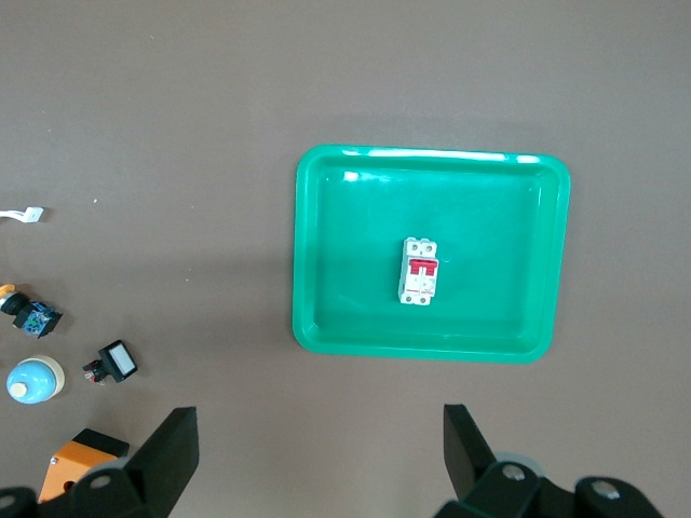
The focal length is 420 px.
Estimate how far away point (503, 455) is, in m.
0.576
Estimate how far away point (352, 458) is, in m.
0.589
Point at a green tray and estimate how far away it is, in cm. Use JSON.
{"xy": [492, 209], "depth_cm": 53.2}
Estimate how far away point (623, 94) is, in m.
0.506
